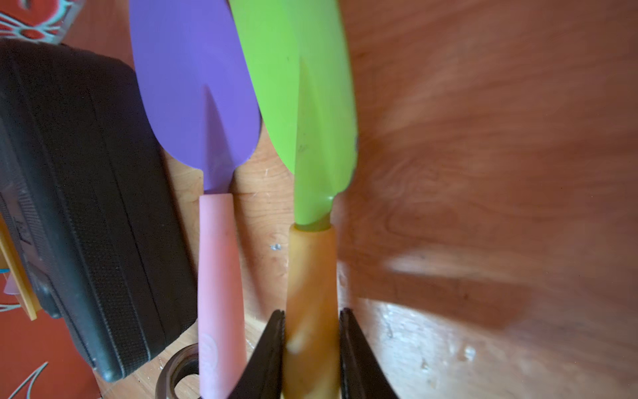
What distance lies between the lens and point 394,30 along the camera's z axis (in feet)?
0.233

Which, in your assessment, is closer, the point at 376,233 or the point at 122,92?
the point at 376,233

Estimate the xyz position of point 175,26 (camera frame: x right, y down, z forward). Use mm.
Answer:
(-67, -77, 109)

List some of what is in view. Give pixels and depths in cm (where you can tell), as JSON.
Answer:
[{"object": "green shovel", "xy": [304, 103]}, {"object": "pink handle", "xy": [218, 276], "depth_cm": 12.0}]

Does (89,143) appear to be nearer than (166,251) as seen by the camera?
Yes

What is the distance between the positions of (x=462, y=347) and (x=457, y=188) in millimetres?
57

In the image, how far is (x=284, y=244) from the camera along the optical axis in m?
0.119

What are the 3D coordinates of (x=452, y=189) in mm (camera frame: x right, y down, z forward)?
(46, -2, 73)

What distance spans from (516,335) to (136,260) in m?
0.195

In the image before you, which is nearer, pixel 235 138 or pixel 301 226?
pixel 301 226

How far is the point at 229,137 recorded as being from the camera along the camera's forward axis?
11.7 centimetres

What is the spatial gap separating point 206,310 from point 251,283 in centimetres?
3.0

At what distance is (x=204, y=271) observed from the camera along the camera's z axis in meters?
0.122

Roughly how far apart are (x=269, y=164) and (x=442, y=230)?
0.260 ft

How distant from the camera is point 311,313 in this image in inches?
2.72

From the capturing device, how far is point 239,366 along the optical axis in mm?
122

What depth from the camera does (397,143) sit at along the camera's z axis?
0.256 feet

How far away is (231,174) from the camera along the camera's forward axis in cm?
12.5
